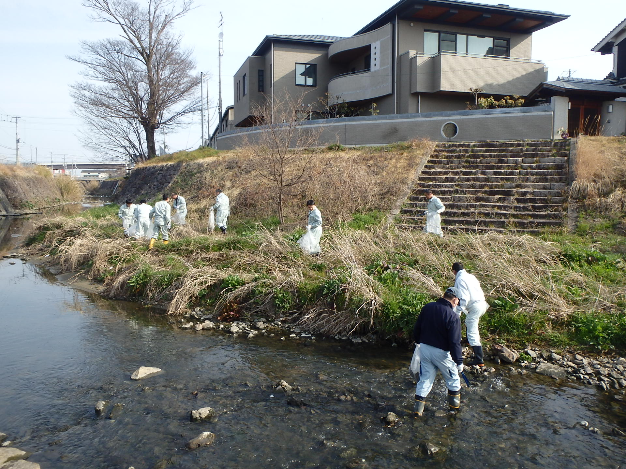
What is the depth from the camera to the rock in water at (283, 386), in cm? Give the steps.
Opposite edges: (272, 385), (291, 390)
Actual size across the view ~ 29.1 cm
Size in the image = sqrt((291 - 272)**2 + (390 - 385)**2) = 20 px
Focal length ~ 470 px
Distance from the camera = focal length * actual size / size in the image = 470 * 29.1 / 20 = 683.9 cm
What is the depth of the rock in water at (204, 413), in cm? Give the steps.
Opposite edges: (190, 415), (214, 412)
Actual size across the view ~ 30.9 cm
Size in the image = sqrt((214 - 190)**2 + (415 - 412)**2) = 24 px
Distance from the camera = focal length * actual size / size in the image = 470 * 30.9 / 24 = 605.1 cm
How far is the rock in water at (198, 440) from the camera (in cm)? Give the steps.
Opposite edges: (186, 444), (215, 436)
Actual size across the view ~ 34.8 cm
Size in the image = sqrt((215 - 186)**2 + (444 - 436)**2) = 30 px
Distance from the camera = focal length * actual size / size in the image = 470 * 34.8 / 30 = 545.2 cm
